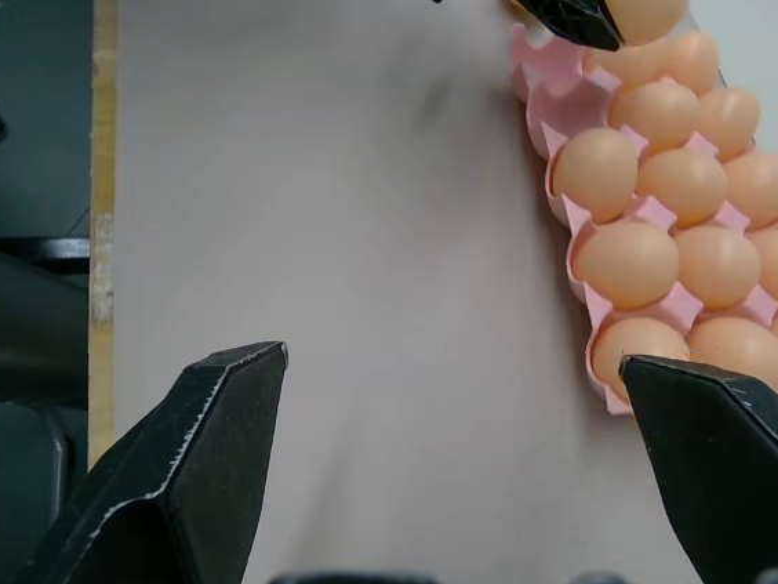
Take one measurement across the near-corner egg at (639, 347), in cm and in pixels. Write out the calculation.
Actual size ≈ 3.6 cm
Edge pixels: (598, 376), (669, 327)
Size in the image = √((669 − 598)² + (376 − 327)²) = 86 px
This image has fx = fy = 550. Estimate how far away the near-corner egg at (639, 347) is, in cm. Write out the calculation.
Depth = focal length × actual size ÷ size in the image = 550 × 3.6 ÷ 86 = 23.0 cm
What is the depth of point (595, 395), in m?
0.252
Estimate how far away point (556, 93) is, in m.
0.299
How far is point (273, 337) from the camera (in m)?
0.224
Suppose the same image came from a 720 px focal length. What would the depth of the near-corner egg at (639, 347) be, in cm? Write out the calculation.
Depth = focal length × actual size ÷ size in the image = 720 × 3.6 ÷ 86 = 30.1 cm
